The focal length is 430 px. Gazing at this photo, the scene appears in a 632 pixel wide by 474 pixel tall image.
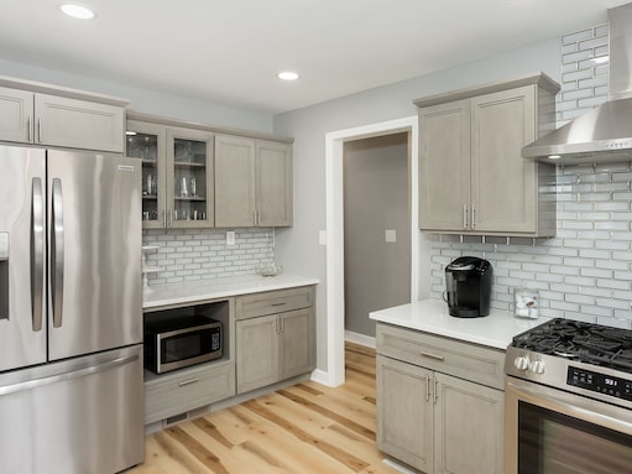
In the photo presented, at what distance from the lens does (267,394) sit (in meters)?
3.80

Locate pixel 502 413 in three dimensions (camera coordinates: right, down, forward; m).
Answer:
(0.92, 0.87, 2.08)

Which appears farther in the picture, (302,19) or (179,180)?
(179,180)

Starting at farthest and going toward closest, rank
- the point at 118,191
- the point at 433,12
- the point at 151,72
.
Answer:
the point at 151,72 > the point at 118,191 > the point at 433,12

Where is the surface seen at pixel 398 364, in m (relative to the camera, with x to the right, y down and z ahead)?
(0.50, 0.77, 2.56)

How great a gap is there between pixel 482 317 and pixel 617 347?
0.75 meters

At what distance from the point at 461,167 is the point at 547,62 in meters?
0.79

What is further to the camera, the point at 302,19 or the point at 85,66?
the point at 85,66

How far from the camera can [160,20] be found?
7.46 ft

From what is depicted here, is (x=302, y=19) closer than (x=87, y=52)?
Yes

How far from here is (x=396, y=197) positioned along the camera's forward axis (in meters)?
4.76

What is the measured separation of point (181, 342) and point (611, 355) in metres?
2.70

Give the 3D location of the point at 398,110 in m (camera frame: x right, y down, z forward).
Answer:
(0.65, -0.99, 3.32)

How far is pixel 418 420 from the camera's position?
2465mm

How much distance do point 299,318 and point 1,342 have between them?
2248 millimetres

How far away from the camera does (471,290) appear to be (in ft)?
8.37

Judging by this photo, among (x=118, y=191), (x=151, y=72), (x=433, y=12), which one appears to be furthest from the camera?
(x=151, y=72)

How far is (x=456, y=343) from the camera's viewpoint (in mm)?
2262

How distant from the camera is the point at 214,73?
313 cm

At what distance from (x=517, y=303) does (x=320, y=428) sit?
5.46 feet

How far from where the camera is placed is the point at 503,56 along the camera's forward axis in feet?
8.87

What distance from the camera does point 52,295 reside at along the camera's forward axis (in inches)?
91.1

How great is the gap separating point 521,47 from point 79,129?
2.79 meters
